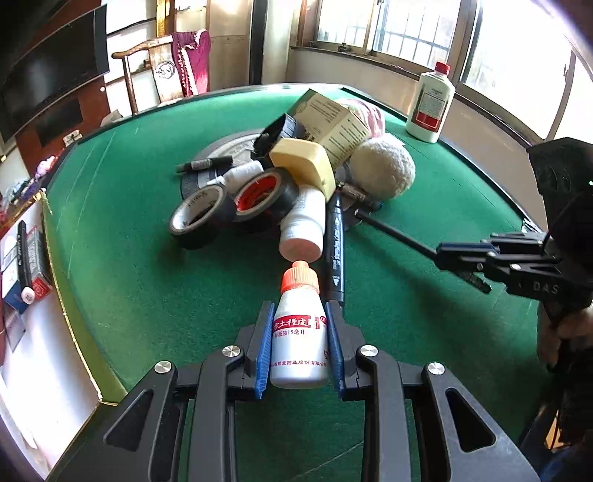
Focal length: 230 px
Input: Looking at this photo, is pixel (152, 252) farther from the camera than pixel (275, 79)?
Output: No
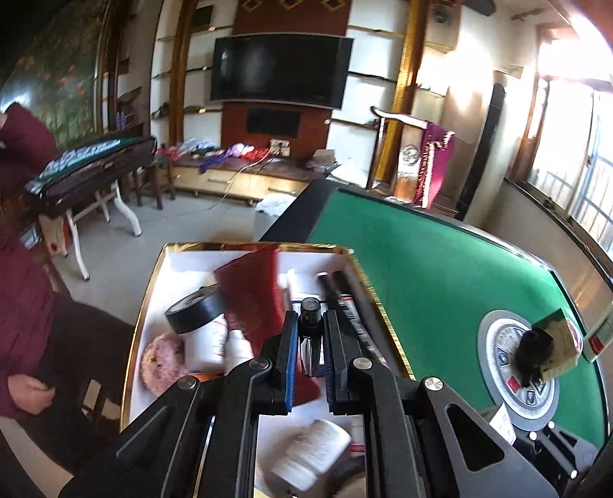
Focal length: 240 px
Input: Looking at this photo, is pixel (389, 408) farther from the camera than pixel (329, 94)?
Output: No
